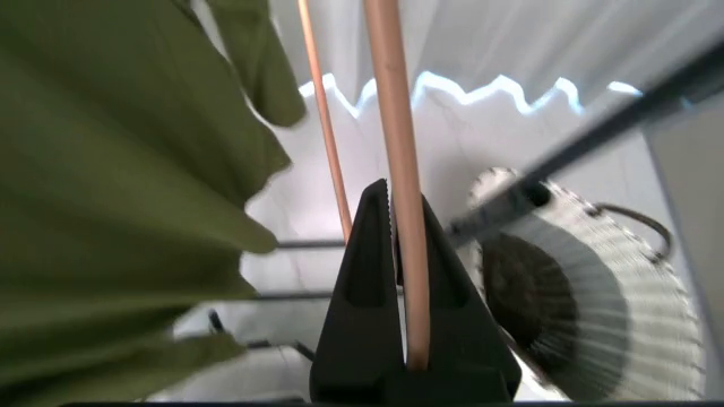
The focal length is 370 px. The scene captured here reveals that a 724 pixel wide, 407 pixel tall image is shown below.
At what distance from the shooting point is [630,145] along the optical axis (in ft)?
4.03

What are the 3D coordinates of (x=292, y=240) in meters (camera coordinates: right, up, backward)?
(-0.198, -0.108, -1.064)

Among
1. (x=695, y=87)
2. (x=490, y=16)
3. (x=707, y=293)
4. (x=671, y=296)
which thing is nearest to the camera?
(x=695, y=87)

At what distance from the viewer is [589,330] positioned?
848 millimetres

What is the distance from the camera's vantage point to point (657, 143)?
1.20 metres

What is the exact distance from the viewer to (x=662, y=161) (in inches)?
46.38

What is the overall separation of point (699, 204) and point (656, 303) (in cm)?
63.2

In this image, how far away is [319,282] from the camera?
3.410 feet

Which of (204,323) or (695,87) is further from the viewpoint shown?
(204,323)

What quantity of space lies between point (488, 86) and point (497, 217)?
889 millimetres

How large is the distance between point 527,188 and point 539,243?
0.61m

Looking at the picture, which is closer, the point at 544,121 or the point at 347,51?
the point at 347,51

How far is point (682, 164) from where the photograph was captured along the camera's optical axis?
1.12m

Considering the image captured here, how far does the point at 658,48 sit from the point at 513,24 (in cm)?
43.5

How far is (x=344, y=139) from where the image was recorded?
115.7 cm

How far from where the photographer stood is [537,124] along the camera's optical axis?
1.21 meters

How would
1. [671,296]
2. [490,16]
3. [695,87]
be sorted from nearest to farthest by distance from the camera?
[695,87] → [671,296] → [490,16]

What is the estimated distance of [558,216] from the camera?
2.452ft

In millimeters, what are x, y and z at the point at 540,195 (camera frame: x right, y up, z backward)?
(174, 8, -355)

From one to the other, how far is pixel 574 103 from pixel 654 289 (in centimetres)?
76.7

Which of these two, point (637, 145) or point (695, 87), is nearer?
point (695, 87)

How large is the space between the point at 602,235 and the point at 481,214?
389 mm

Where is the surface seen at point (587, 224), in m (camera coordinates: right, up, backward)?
(0.437, -0.041, -0.701)
